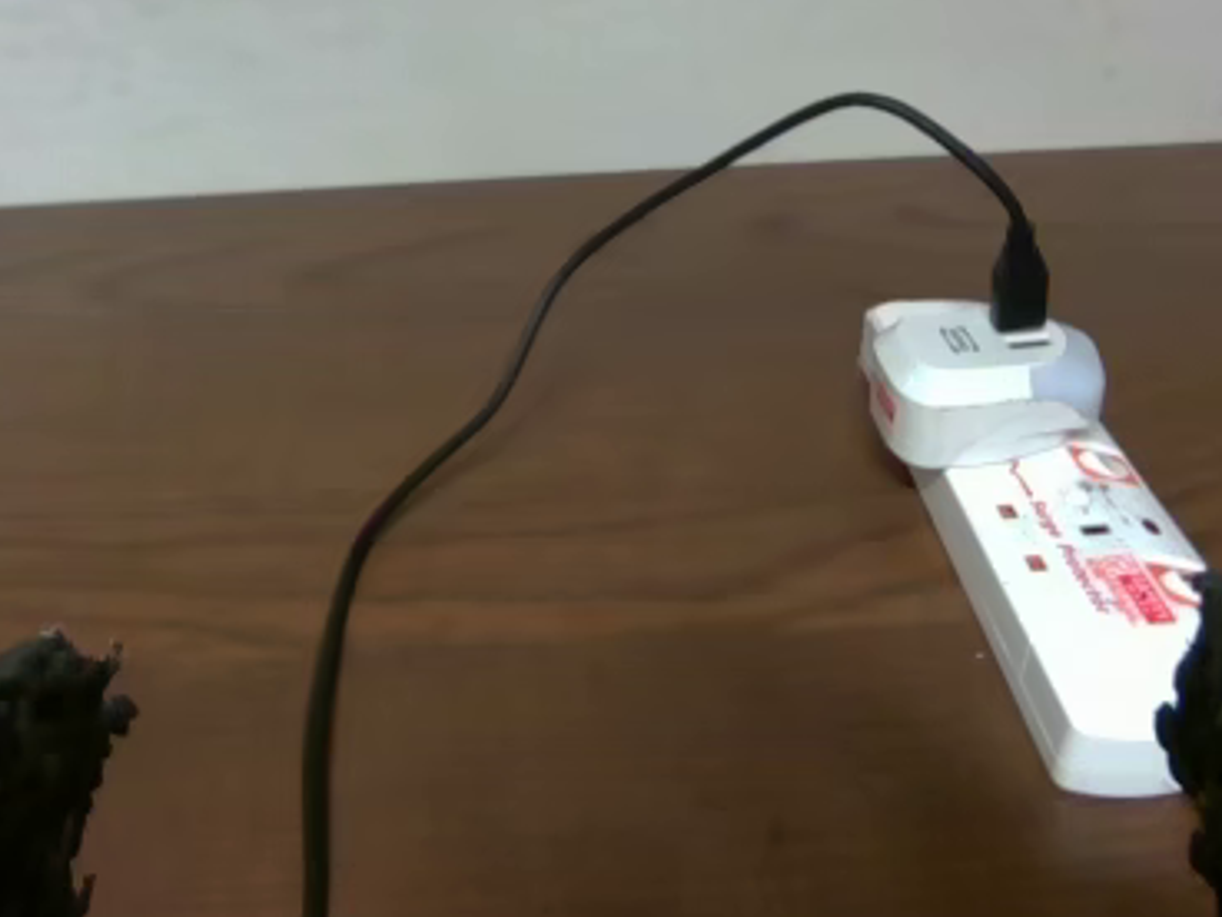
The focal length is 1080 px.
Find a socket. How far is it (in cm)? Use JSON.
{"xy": [1054, 543], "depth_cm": 31.3}
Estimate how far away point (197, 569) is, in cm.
35.7
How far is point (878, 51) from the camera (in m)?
0.600
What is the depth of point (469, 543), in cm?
36.1
